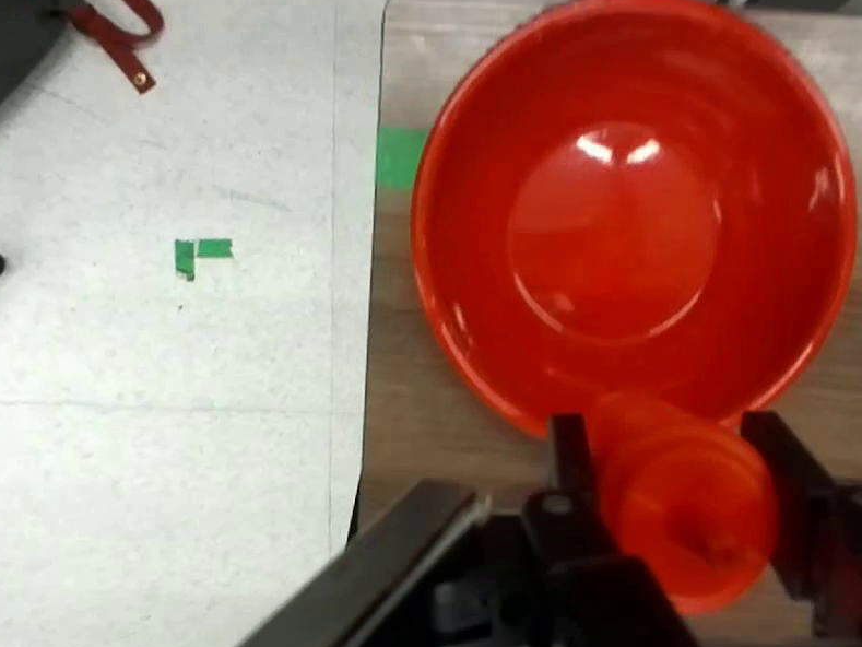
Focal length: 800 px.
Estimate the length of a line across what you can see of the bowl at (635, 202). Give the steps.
Real size ≈ 15.5 cm
Edges: (411, 227), (853, 193)
Size in pixels = √((853 − 411)² + (227 − 193)²) = 443 px
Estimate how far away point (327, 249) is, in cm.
100.5
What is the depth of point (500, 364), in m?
0.310
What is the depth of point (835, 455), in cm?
35.8
